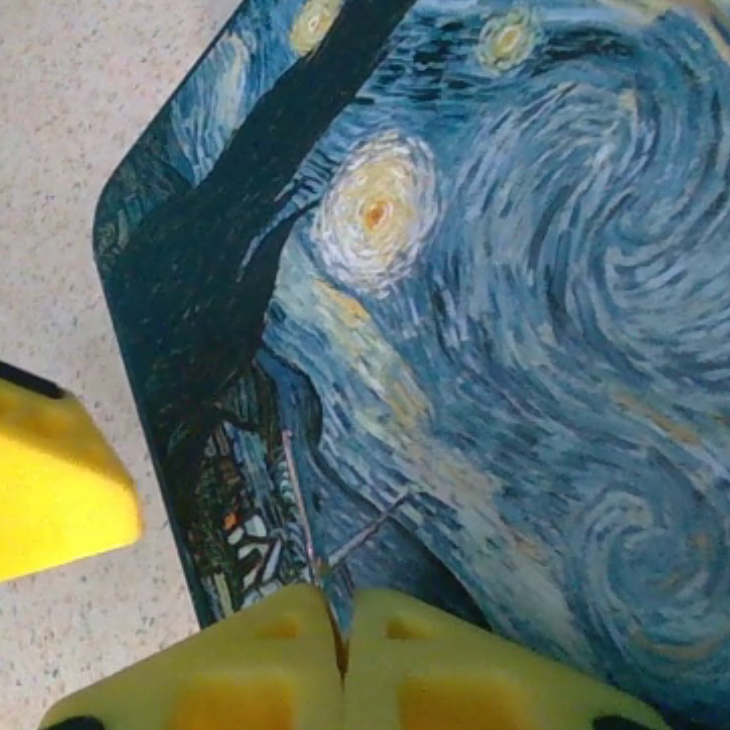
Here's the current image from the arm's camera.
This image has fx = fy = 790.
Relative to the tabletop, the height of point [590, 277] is 74 millimeters.
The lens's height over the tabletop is 158 millimeters.
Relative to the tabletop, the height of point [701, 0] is 75 millimeters.
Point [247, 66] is 76 millimeters above the tabletop.
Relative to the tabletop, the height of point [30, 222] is 0 millimeters.
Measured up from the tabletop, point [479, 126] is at 75 millimeters.
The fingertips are 83 millimeters off the tabletop.
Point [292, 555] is 75 millimeters above the tabletop.
